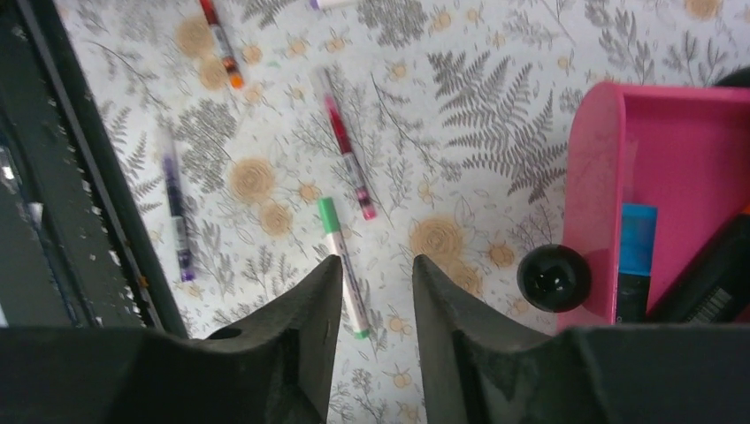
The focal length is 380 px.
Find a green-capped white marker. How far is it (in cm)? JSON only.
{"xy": [352, 296], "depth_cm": 32.0}
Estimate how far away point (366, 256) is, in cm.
33.1
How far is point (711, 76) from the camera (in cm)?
31.5
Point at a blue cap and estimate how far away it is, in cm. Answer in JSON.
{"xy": [639, 214], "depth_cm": 17.5}
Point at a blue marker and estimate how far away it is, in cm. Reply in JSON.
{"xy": [170, 163], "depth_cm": 34.4}
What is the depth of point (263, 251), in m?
0.338
